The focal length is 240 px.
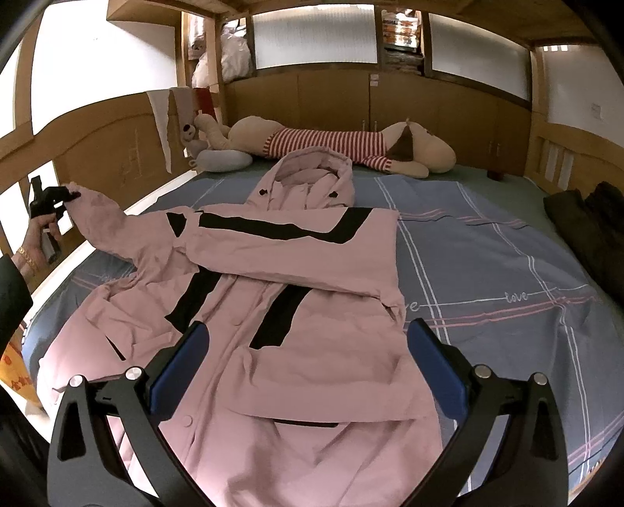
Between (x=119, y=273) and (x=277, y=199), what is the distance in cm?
41.3

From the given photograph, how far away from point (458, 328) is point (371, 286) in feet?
0.509

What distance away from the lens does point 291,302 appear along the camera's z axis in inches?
12.88

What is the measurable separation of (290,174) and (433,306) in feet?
1.756

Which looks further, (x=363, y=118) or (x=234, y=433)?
(x=363, y=118)

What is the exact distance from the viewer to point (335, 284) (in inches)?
12.75

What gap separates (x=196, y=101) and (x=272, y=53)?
0.535m

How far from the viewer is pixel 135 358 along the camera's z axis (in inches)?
8.52

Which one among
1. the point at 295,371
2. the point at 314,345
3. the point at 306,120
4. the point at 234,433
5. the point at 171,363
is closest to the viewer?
the point at 171,363

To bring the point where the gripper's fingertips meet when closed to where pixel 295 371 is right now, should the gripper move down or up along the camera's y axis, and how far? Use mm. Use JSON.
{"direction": "down", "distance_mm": 74}

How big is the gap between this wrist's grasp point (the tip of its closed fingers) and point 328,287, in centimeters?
20.1

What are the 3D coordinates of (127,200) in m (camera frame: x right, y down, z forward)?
(-0.681, -0.198, 0.695)

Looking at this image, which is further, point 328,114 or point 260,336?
point 328,114

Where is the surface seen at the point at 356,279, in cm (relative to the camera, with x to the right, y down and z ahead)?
(6.5, 3.6, 32.6)

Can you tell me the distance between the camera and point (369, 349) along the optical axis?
0.761ft

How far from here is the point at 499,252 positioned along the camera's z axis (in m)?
0.427

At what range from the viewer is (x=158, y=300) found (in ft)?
1.039

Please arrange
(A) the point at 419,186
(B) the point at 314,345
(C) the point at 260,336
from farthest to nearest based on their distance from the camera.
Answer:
(A) the point at 419,186, (C) the point at 260,336, (B) the point at 314,345

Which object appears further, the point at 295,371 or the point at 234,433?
the point at 295,371

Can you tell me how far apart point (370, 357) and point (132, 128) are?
101.7 centimetres

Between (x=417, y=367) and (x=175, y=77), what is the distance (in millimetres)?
3256

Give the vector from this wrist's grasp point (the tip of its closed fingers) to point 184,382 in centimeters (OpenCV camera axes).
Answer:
(-5.0, 1.5, -5.3)

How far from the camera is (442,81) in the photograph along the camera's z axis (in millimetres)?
880

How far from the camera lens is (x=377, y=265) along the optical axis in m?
0.356

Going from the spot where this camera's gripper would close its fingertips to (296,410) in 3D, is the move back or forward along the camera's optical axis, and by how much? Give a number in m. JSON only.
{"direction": "forward", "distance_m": 0.038}

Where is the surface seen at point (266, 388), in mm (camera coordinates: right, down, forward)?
(-37, 118, 185)

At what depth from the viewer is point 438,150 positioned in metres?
0.817
